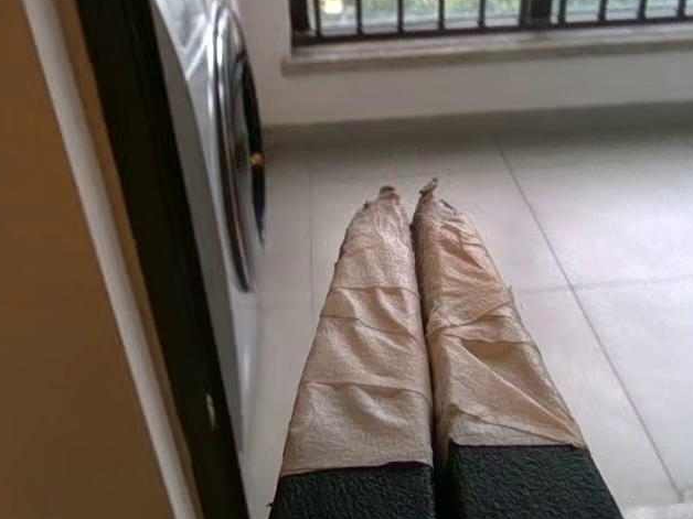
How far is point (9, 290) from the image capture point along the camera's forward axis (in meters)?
0.56

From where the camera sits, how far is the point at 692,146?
2133mm

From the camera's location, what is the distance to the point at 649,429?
1383 millimetres

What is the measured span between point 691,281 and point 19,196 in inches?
62.46

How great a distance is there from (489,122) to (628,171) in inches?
17.52

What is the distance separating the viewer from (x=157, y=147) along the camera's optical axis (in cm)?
59.6

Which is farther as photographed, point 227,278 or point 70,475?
point 227,278

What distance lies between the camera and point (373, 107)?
7.176ft

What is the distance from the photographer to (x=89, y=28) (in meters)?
0.53

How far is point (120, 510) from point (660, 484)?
38.88 inches

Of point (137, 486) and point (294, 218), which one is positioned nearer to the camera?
point (137, 486)

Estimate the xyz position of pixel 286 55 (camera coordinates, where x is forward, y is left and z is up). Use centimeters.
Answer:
(206.2, 17.3, 58.4)

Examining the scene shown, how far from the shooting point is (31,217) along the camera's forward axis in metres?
0.52

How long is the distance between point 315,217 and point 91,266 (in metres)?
1.38

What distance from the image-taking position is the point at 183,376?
74.3cm

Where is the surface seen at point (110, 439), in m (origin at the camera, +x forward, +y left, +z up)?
(0.659, 0.216, -0.164)

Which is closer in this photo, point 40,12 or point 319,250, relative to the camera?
point 40,12

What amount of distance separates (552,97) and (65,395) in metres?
1.93

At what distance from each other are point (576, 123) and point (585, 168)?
0.26 metres

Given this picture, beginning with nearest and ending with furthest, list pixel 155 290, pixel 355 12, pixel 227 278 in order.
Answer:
pixel 155 290 < pixel 227 278 < pixel 355 12

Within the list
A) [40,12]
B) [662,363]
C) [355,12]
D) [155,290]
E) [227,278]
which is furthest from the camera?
[355,12]

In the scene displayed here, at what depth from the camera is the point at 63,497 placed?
2.283 feet

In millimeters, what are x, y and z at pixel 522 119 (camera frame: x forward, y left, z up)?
(2251, -547, 437)
